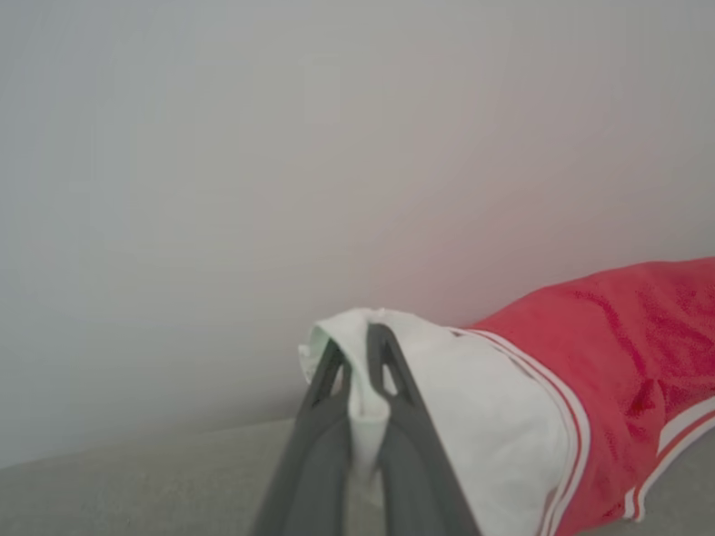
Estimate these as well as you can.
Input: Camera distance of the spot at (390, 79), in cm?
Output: 29.4
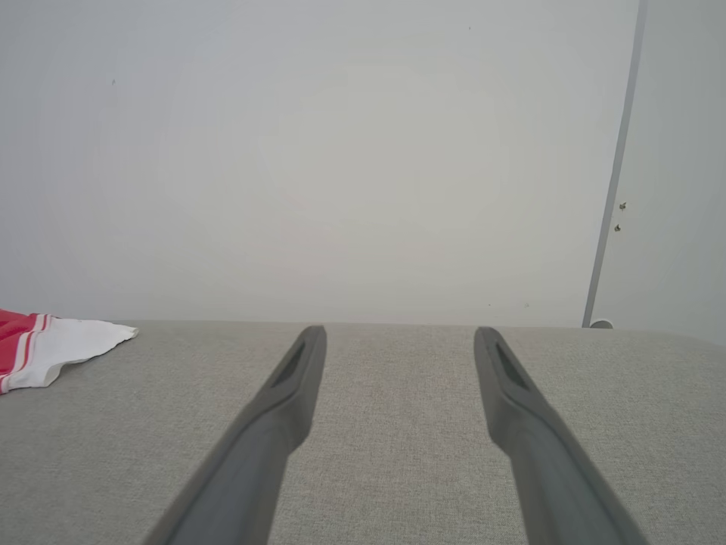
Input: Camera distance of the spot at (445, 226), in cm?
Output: 59.9
